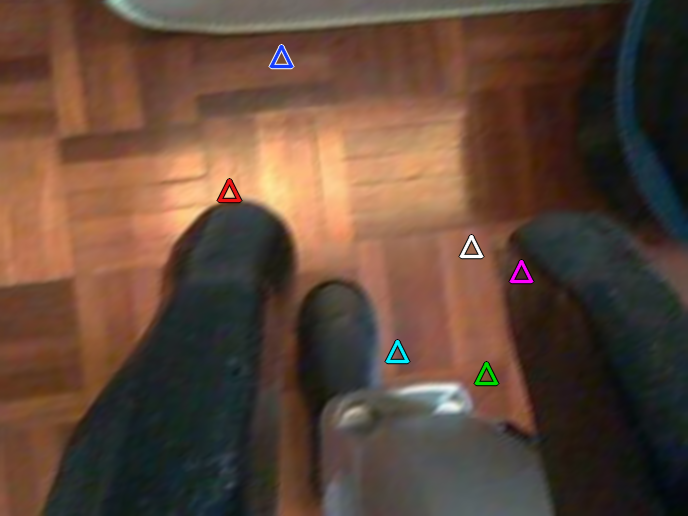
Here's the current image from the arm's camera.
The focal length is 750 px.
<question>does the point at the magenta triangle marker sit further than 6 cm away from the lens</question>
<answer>yes</answer>
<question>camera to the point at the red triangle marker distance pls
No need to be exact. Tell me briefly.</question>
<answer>Somewhere near 65 cm.</answer>
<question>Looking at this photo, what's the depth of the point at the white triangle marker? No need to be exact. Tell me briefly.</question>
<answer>Depth: 67 cm.</answer>
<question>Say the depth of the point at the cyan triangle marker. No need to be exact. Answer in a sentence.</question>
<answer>It's 66 cm away.</answer>
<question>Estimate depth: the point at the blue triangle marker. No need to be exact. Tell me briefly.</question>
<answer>65 cm.</answer>
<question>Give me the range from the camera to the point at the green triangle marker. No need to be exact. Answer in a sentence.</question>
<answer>It's roughly 67 cm from the lens.</answer>
